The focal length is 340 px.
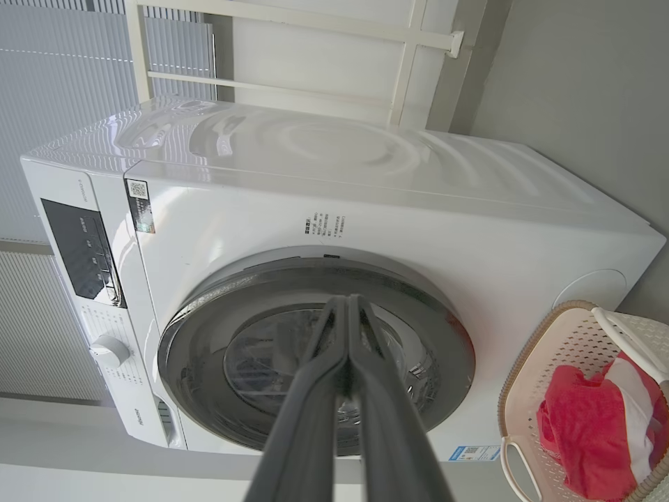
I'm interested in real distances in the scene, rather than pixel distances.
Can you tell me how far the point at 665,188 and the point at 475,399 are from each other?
17.01 inches

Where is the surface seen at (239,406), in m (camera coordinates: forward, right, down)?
(0.558, -0.162, 0.263)

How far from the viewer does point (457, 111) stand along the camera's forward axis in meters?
1.256

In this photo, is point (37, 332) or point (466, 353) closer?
point (466, 353)

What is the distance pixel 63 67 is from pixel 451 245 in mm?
1384

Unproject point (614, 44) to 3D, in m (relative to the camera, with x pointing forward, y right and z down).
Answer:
(0.640, 0.519, -0.383)

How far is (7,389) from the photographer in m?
1.769

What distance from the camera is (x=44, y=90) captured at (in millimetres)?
1155

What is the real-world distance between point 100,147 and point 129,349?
0.994 feet

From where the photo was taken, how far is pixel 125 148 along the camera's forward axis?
1.592 feet

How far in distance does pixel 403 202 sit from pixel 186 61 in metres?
0.994

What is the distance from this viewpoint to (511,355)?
0.504 meters

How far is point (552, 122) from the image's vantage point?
80.3 centimetres

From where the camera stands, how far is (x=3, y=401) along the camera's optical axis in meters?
1.773

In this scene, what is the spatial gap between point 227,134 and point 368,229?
1.042 feet

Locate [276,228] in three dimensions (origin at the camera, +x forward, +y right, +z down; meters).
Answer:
(0.428, -0.073, -0.027)

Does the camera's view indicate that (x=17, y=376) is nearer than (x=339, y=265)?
No

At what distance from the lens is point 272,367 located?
0.523 m

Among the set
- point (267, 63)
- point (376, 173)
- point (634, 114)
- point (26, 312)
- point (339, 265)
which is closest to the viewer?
point (339, 265)

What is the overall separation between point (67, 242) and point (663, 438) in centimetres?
73.8

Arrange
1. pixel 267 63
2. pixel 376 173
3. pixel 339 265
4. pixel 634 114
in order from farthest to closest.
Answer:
pixel 267 63 → pixel 634 114 → pixel 376 173 → pixel 339 265

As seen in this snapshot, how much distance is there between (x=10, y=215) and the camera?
4.450ft
